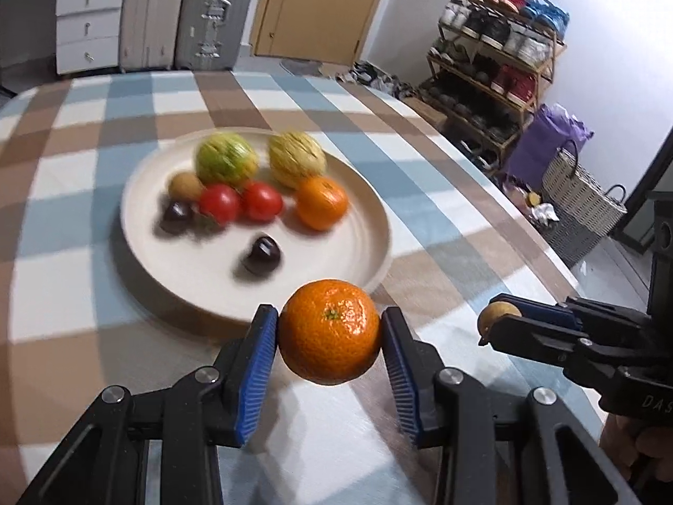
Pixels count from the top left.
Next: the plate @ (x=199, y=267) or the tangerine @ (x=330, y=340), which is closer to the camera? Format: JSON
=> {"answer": "tangerine"}
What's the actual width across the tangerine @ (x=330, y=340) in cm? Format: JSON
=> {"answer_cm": 3.8}
